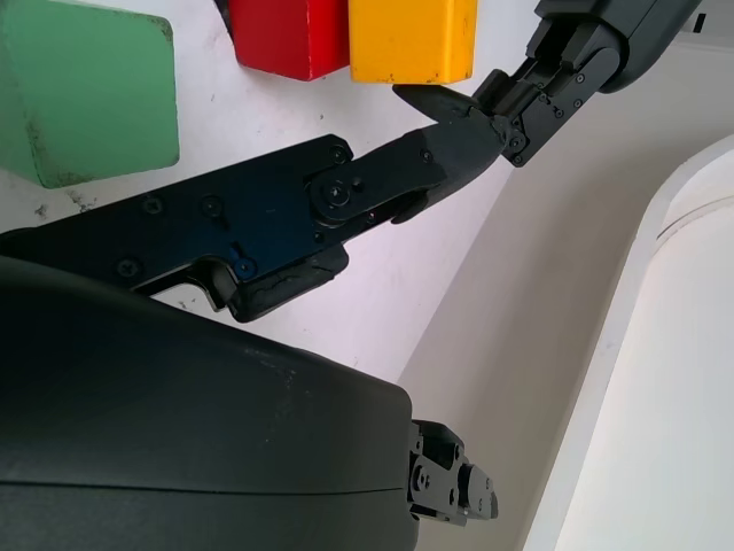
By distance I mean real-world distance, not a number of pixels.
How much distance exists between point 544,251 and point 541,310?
0.446 ft

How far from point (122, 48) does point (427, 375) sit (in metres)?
0.786

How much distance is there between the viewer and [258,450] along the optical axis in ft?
0.211

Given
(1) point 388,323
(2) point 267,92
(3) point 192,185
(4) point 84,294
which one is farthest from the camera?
(1) point 388,323

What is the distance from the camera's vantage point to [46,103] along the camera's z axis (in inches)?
4.62

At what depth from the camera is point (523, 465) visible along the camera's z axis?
0.806 m

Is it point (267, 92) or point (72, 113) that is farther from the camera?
point (267, 92)

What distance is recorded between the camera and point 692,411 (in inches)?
30.81

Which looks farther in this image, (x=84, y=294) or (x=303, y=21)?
(x=303, y=21)

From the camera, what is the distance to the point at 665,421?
782 millimetres

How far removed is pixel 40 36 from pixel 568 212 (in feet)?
3.474

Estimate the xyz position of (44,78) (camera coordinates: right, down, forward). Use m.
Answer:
(-0.085, -0.051, 0.115)

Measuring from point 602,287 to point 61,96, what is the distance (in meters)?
1.021

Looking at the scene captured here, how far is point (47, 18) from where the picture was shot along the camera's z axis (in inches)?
4.34

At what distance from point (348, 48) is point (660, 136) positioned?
1.098 metres

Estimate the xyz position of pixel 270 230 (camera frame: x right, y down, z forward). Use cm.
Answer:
(-2.0, -0.9, 8.6)

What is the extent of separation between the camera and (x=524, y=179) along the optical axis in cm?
104.7

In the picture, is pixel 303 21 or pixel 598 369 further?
pixel 598 369

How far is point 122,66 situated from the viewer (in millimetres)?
130

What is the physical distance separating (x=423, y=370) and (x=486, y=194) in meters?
0.344

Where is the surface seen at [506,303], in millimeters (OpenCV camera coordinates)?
(278, 57, 968)

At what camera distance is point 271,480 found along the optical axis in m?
0.065

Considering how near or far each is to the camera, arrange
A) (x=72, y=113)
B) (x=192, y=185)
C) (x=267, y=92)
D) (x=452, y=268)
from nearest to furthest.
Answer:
(x=192, y=185) < (x=72, y=113) < (x=267, y=92) < (x=452, y=268)
